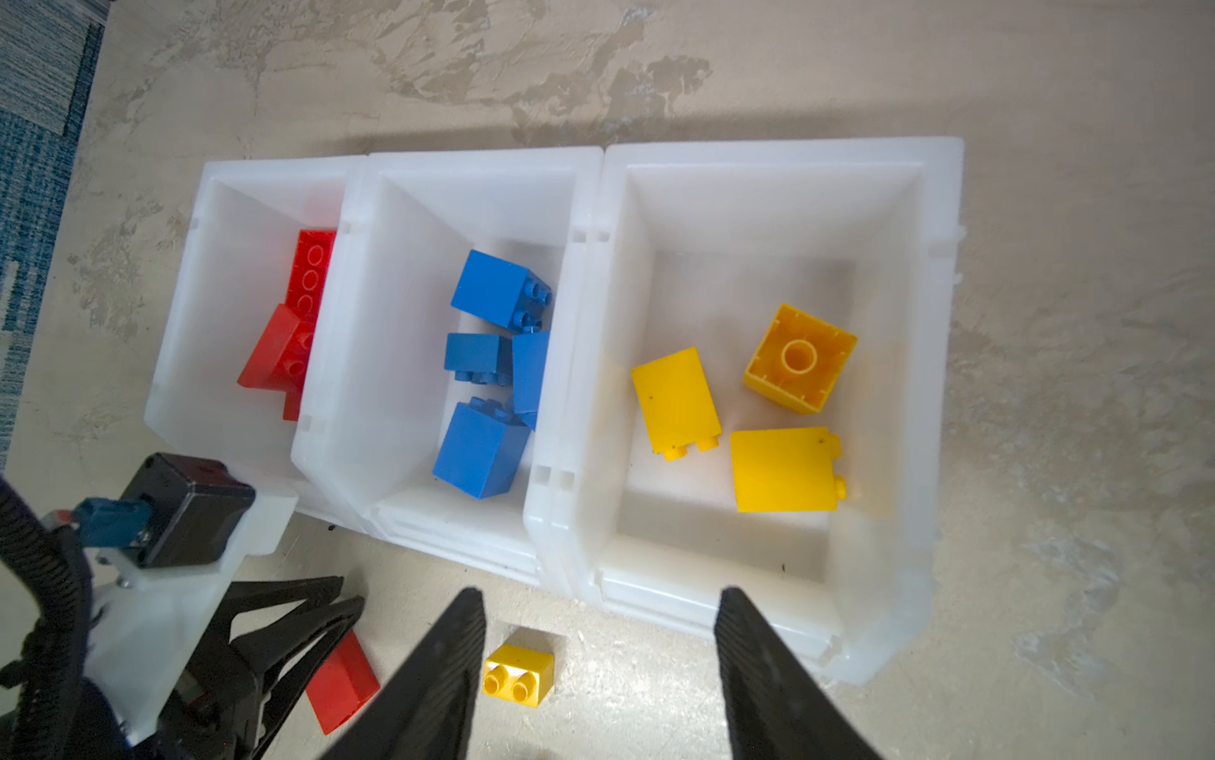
> If you pan a magnifier upward starting at the photo's bottom edge, which of the small blue brick seen at (504, 294) or the yellow brick seen at (786, 479) does it pass over first?
The yellow brick.
> Would sliding the small blue brick seen at (504, 294) rightward in the image start closing the horizontal gap to the yellow brick seen at (786, 479)?
Yes.
> To set a block down between the yellow brick seen at (786, 479) and the small blue brick seen at (504, 294) in the image, which side of the yellow brick seen at (786, 479) should it go on, left or right?
Left.
